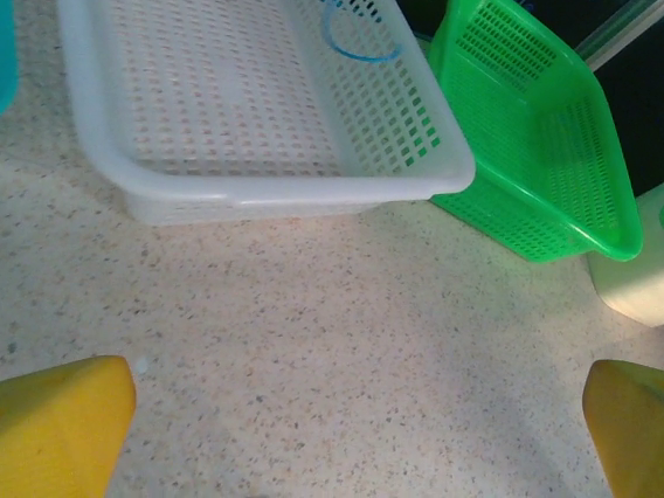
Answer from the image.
Sharing only one half of the picture, left or right, which half would mostly show the white basket at pixel column 216, row 106?

Left.

If a marble started at the white basket at pixel column 216, row 106 and rolled straight toward the right edge of the photo, would it cross the photo's centre line?

Yes.

